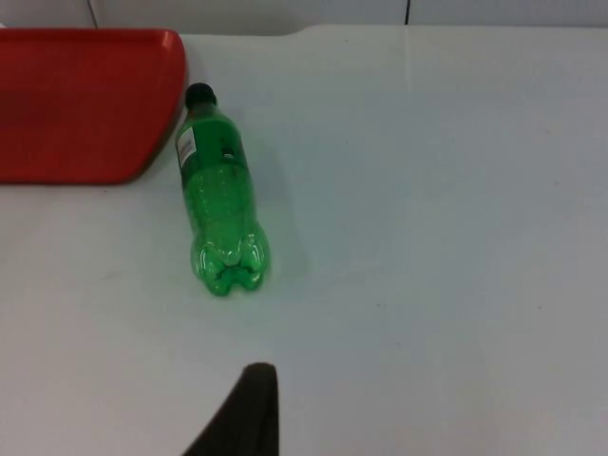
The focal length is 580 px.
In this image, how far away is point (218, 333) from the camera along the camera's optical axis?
45.2 centimetres

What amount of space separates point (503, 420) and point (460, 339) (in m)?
0.066

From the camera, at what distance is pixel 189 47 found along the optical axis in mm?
708

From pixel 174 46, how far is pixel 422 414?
504 mm

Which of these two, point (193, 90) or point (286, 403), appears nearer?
point (286, 403)

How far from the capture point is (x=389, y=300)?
0.469 metres

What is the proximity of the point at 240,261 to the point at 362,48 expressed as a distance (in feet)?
1.223

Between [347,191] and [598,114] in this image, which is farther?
[598,114]

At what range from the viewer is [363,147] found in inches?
23.19

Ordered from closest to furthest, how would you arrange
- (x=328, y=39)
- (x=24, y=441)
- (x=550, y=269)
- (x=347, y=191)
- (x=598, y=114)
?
(x=24, y=441), (x=550, y=269), (x=347, y=191), (x=598, y=114), (x=328, y=39)

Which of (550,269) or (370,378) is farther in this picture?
(550,269)

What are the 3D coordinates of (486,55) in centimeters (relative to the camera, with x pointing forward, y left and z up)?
(68.8, -21.7, 22.3)

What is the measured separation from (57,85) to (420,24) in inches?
17.37

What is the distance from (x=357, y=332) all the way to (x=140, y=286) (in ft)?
0.604

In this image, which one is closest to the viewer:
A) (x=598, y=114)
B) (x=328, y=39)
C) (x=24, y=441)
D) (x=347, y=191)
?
(x=24, y=441)

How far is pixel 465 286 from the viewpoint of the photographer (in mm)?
478

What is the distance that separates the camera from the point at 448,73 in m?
0.666

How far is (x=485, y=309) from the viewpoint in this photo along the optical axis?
0.463 m

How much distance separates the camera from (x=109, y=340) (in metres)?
0.451

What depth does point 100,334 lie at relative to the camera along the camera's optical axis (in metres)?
0.454

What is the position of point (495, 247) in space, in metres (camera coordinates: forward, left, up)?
(0.503, -0.167, -0.003)

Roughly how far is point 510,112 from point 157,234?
1.272 feet

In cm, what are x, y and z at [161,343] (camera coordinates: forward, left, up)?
(44.8, 10.9, -7.6)
